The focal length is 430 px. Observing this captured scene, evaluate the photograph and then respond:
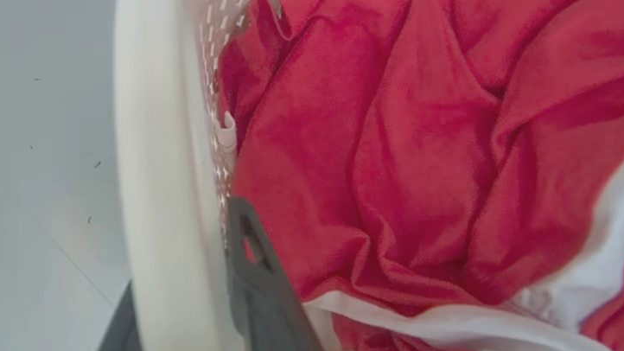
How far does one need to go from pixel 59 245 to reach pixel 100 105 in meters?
0.08

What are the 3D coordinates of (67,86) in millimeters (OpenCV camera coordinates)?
(-129, -47, 201)

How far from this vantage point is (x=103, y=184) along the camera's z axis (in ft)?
0.67

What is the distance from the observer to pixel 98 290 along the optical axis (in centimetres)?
20.6

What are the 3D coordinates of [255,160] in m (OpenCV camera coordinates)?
(-0.021, -0.005, 0.154)

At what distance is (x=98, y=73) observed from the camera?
205 millimetres

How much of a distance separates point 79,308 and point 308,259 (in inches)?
5.24

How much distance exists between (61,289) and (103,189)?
5.7 centimetres

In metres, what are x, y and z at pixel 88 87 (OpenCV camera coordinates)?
(-0.118, -0.047, 0.204)

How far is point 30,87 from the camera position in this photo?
0.20m

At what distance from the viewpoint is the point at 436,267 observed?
16.2 centimetres

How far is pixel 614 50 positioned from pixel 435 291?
0.10m

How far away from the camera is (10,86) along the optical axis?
0.19 m

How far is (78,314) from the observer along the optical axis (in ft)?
0.67

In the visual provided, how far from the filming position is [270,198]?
0.512 feet

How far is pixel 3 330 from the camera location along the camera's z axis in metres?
0.19
